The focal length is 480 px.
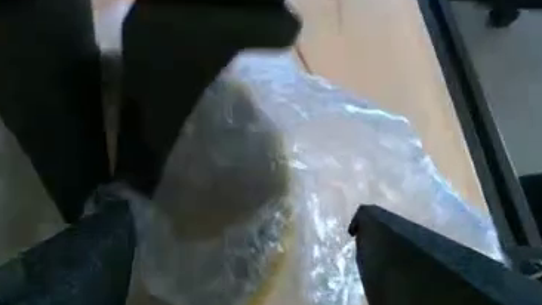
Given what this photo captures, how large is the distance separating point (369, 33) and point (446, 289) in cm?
24.4

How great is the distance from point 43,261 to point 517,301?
6.6cm

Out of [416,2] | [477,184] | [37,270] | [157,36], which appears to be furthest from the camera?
[416,2]

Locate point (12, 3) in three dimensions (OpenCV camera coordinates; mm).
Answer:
(-48, -28, 83)

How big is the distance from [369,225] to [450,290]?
0.088ft

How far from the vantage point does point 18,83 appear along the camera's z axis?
9.3 cm

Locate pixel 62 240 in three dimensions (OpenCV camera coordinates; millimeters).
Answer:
(-34, 15, 75)

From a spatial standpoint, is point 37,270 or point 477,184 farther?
point 477,184

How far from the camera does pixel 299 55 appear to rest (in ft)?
0.922

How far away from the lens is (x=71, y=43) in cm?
9.7

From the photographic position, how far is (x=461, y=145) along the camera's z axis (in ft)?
0.860

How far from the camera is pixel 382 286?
0.308 feet

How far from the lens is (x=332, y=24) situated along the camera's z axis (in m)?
0.298

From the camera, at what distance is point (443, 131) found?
0.872 feet

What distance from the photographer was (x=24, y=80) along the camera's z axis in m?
0.093

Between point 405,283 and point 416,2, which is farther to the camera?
point 416,2

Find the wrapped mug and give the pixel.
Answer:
(212,209)

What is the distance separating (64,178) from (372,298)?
3.01 inches
